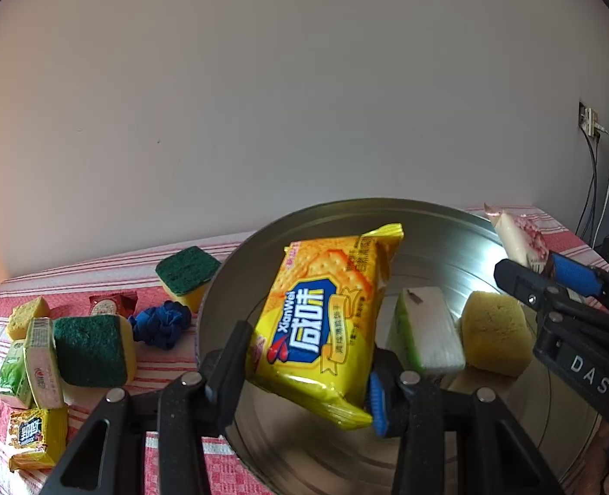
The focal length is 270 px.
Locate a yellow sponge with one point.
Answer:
(26,316)

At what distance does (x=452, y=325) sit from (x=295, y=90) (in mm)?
285

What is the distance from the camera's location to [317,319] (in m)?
0.092

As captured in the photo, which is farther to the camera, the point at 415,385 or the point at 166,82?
the point at 166,82

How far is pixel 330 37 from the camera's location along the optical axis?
24.0 cm

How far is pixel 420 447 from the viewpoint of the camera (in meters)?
0.047

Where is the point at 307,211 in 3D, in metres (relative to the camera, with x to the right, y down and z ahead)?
(0.003, -0.031, 0.230)

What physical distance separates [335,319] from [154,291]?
0.765 feet

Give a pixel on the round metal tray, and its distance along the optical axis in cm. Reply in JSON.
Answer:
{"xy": [438, 229], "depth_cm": 24.7}

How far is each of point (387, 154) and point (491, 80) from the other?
239 millimetres

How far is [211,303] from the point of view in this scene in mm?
142

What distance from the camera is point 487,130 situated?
1.073 ft

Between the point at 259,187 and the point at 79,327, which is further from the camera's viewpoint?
the point at 259,187

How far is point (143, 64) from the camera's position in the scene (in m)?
0.214

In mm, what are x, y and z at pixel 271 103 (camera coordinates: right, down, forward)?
(-38, -167, 274)

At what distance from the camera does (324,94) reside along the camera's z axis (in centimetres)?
27.8

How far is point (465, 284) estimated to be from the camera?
0.744ft

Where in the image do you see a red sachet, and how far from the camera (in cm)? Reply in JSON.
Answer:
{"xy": [111, 305], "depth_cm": 18.7}

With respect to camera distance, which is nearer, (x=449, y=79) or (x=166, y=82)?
(x=166, y=82)

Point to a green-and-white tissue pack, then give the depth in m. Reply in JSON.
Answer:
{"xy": [425, 333], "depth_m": 0.103}

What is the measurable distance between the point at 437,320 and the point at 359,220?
155 mm

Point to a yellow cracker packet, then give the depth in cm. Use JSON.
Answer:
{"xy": [330, 311], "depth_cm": 9.2}
